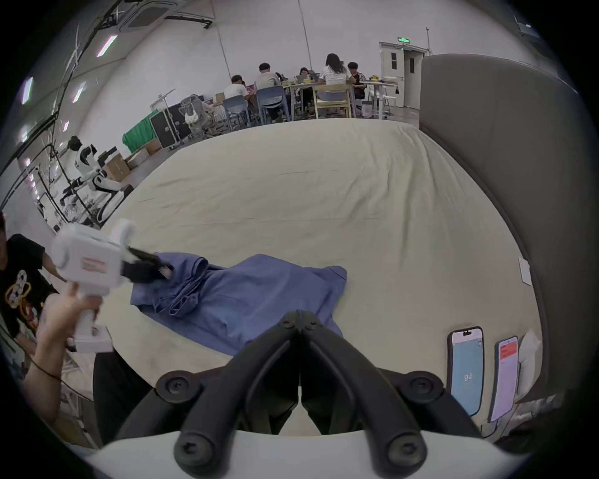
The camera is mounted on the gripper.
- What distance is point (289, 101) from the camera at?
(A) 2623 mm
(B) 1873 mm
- A
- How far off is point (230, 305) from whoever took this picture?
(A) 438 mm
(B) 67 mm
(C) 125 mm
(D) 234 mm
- D
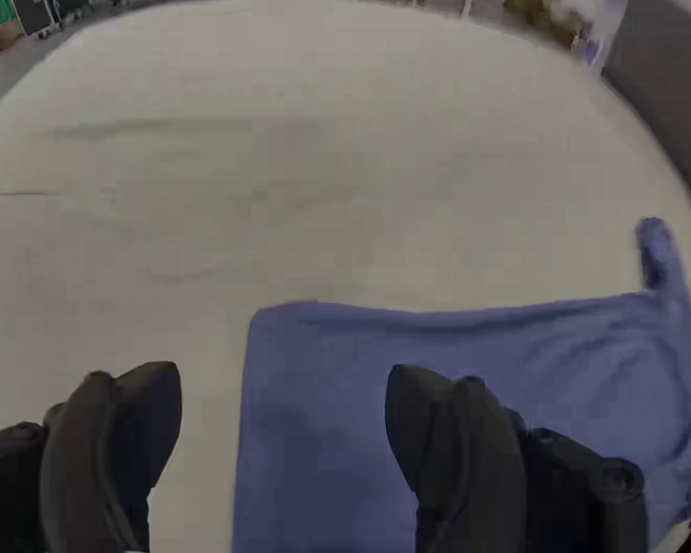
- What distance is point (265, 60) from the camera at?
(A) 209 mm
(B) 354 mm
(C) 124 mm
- B
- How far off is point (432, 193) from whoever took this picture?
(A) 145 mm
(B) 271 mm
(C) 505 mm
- B
